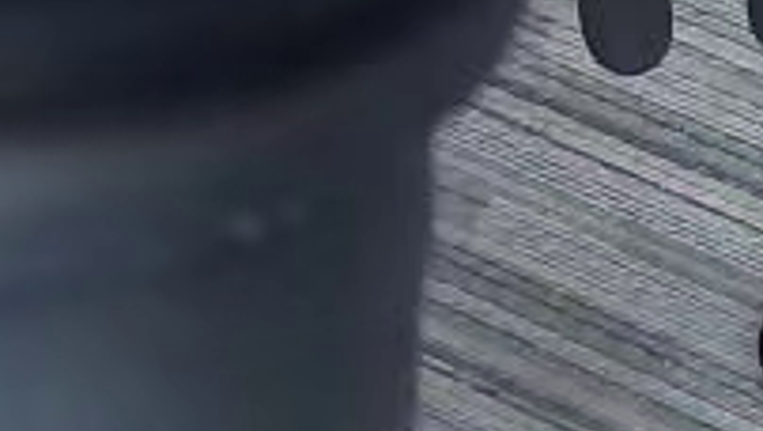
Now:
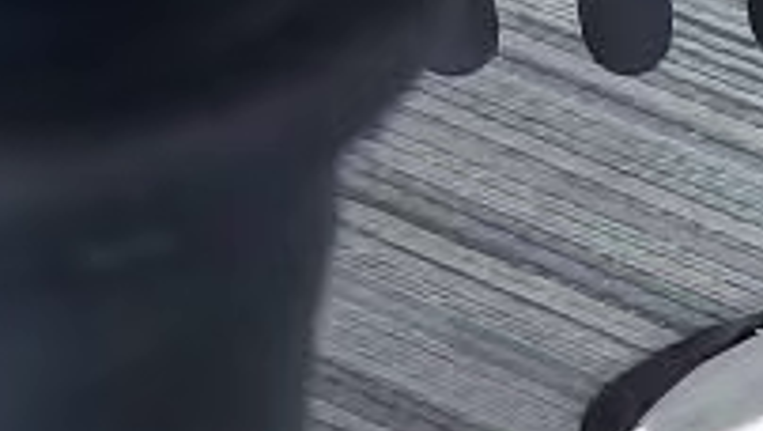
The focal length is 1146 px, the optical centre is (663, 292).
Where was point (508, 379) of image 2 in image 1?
[680, 286]
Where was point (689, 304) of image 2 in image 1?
out of view
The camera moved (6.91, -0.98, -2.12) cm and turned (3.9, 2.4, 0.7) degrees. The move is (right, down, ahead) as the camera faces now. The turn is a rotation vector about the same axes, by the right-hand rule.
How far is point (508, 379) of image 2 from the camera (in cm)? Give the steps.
Same point in image 1: (680, 286)
Lens distortion: small
Corrected for the turn = (680, 286) rotated by (-3.9, -2.4, -0.7) degrees = (632, 364)
Disparity in x = 632 − 508 = 124 px
Pixels from centre = 632 − 663 = -31 px
Depth = (focal length × move right − pixels from centre × move ahead) ÷ disparity = (1146 × 6.91 − (-31) × (-2.12)) ÷ 124 = (7918.86 − 65.72) ÷ 124 = 7853.14 ÷ 124 = 63.3 cm
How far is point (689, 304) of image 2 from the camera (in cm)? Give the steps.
Same point in image 1: out of view, so can't triangulate
Estimated depth ≈ 61.8 cm
